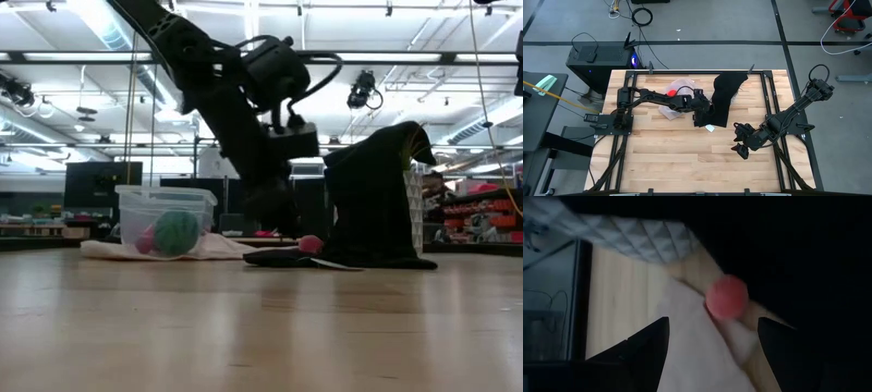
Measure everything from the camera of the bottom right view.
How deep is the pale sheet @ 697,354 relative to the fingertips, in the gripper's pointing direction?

3.0 cm

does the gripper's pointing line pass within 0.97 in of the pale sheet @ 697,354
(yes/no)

no

